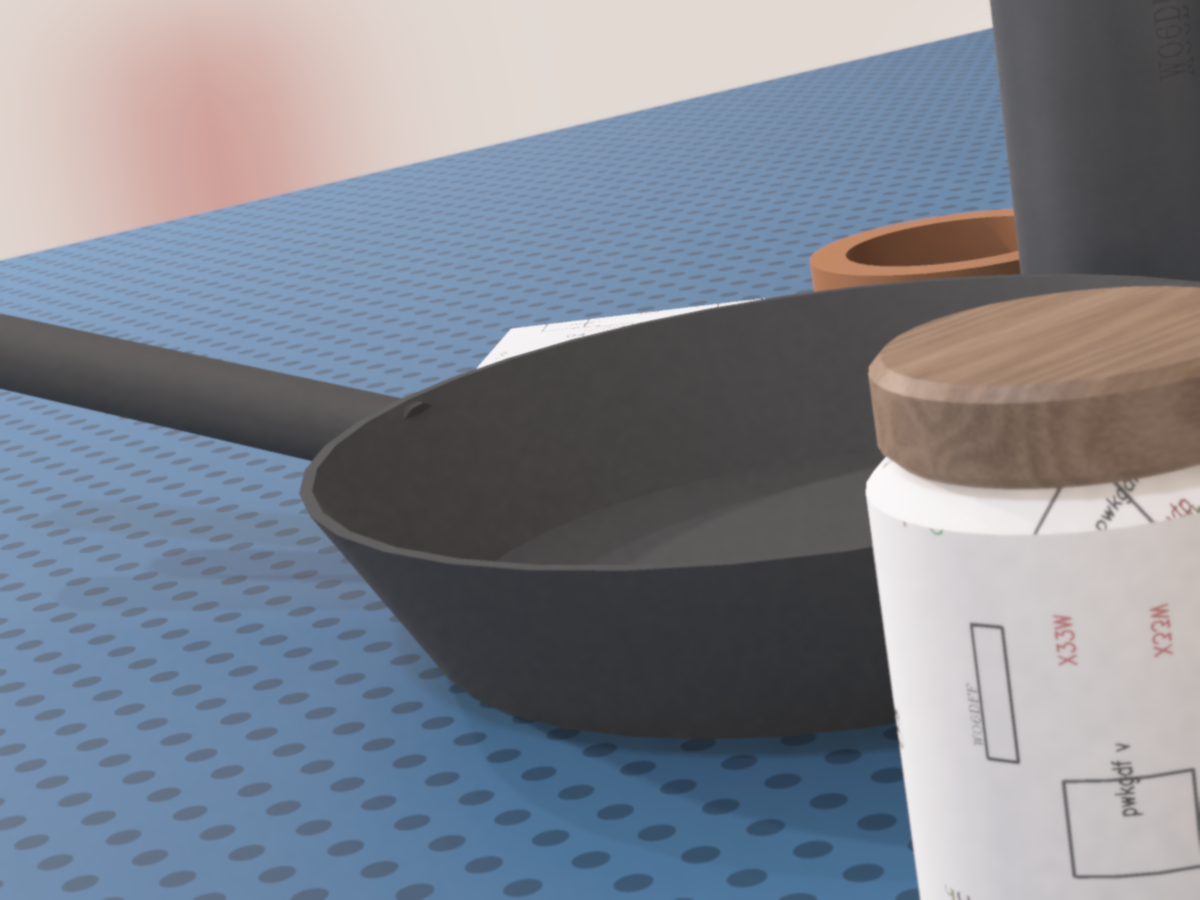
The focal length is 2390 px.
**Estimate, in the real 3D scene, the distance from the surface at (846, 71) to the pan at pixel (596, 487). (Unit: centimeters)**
95.5cm

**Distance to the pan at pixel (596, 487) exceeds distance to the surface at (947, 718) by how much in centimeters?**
29.9cm

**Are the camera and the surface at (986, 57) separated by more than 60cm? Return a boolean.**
true

